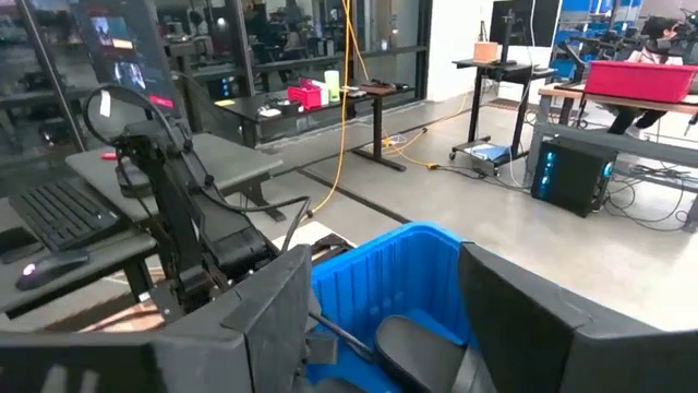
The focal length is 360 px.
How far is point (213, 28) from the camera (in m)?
3.78
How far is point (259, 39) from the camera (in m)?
4.07
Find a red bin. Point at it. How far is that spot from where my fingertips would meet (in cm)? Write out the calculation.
Where the fingertips would meet: pixel (390, 256), depth ≈ 10.9 cm
Red bin: pixel (640, 81), depth ≈ 227.1 cm
Forward = object depth − fingertip depth = 227.1 − 10.9 = 216.2 cm
Right of the fingertips ≈ 183.3 cm
Down from the fingertips ≈ -76.3 cm
Distance = √(forward² + right² + down²) = √(216.2² + 183.3² + (-76.3)²) = 293.5 cm
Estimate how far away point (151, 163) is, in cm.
47.9
